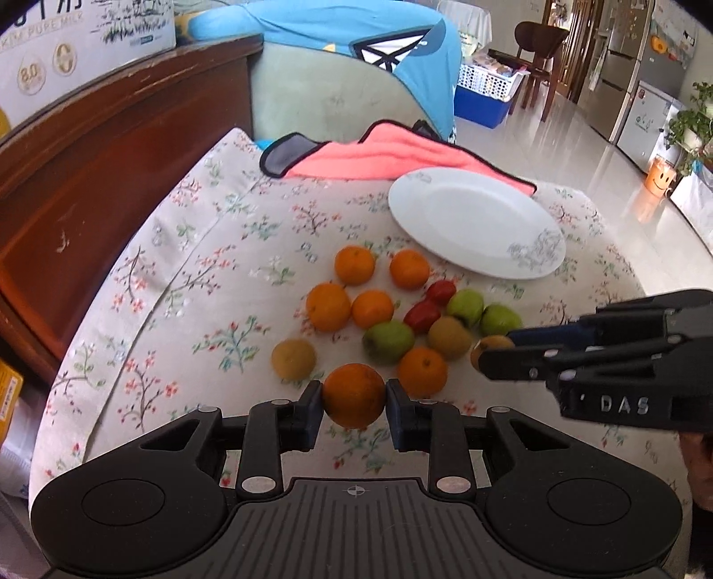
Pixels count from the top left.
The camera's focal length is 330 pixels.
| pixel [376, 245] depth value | 30.1 cm |
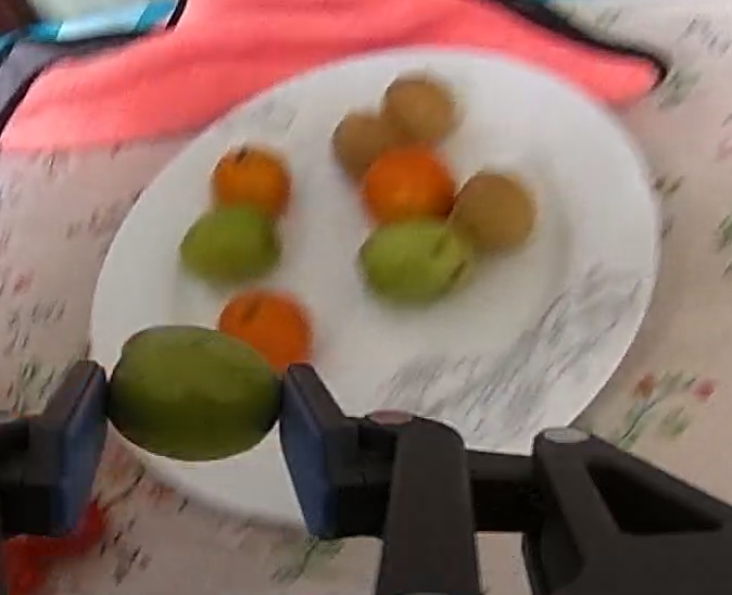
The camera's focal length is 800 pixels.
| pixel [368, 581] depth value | 22.2 cm |
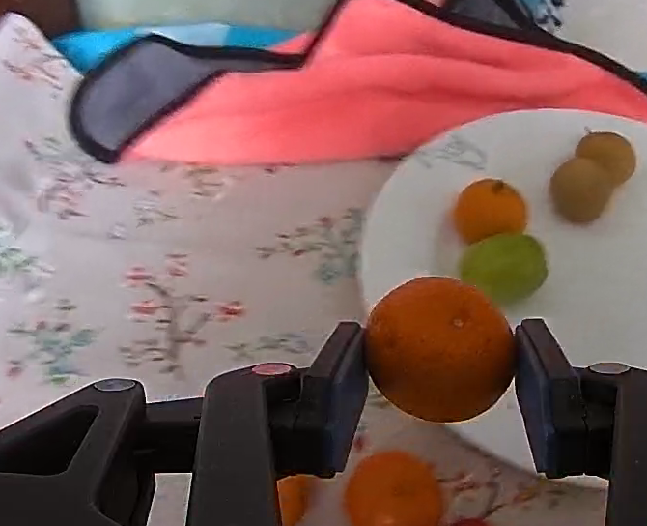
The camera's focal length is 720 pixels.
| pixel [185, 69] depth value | 35.5 cm |
